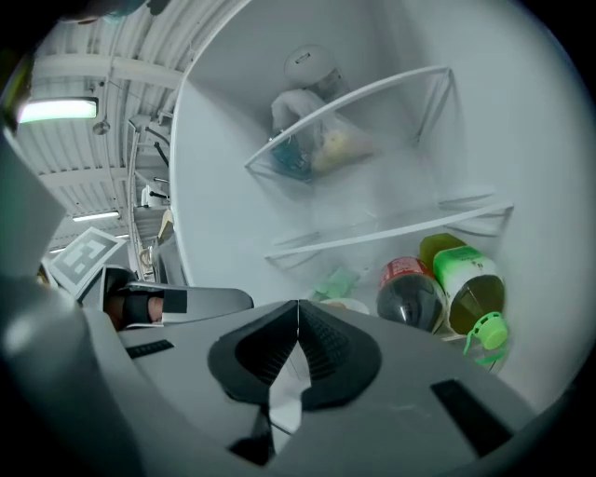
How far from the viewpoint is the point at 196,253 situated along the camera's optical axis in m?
0.179

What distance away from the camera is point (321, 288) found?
1.307 feet

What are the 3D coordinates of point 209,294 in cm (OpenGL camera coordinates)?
(-7.3, -4.9, -9.9)

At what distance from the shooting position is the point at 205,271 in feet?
0.607

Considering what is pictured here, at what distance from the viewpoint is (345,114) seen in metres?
0.362

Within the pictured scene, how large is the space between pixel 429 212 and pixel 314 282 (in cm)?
40.7

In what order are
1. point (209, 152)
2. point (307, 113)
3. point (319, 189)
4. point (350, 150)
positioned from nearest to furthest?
point (209, 152) < point (307, 113) < point (350, 150) < point (319, 189)

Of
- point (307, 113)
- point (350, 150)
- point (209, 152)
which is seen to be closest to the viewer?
point (209, 152)

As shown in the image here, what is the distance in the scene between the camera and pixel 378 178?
0.384 meters

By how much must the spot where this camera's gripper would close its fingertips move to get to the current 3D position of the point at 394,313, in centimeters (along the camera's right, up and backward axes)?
(13.4, -5.1, -4.5)

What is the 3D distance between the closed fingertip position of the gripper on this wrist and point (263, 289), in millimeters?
181

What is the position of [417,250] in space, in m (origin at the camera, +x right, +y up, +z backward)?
(0.365, -0.047, -0.356)

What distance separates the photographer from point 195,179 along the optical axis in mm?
191

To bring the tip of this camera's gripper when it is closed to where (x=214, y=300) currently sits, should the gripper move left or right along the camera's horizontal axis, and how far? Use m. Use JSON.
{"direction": "left", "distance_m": 0.061}

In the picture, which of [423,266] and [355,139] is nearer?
[423,266]

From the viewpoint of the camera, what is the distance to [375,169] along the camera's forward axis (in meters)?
0.382

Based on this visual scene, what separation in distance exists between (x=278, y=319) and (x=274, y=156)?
12.93 inches

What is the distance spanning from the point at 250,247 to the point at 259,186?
14.3 centimetres

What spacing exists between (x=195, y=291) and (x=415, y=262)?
0.305 metres

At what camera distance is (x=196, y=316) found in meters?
0.079

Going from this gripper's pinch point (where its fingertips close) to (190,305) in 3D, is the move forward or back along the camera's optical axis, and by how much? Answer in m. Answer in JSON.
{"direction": "back", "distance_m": 0.024}

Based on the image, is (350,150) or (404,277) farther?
(350,150)

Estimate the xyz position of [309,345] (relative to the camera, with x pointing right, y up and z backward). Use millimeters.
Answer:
(8, -81, -88)

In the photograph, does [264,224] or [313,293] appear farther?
[313,293]

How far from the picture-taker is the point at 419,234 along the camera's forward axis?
1.144 ft

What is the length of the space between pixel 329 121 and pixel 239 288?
17.13 inches
